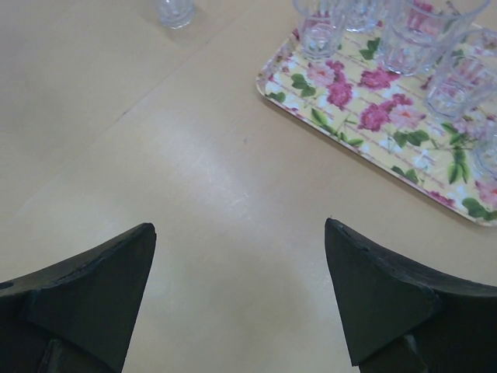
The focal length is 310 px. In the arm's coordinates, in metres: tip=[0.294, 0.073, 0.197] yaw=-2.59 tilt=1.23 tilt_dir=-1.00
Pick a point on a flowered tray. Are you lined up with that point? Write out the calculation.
Flowered tray: pixel (365, 106)
Where the gripper would land, going straight down: (258, 266)
Error right in the image: about 0.125 m
Error up in the image: about 0.171 m
Image right, in the arm's axes = (cos(yaw), sin(yaw)) = (cos(-2.59), sin(-2.59)) = (-0.852, -0.524)
Image up, in the arm's axes = (-sin(yaw), cos(yaw)) = (0.524, -0.852)
Move = error right * image right + error up * image up = 0.125 * (-0.852, -0.524) + 0.171 * (0.524, -0.852) = (-0.017, -0.211) m
New position = tip + move = (0.294, 0.073) + (-0.017, -0.211) = (0.277, -0.138) m
Distance to move = sqrt((-0.017)^2 + (-0.211)^2) = 0.212 m
Lined up (within 0.02 m)? 0.212 >= 0.02, so no
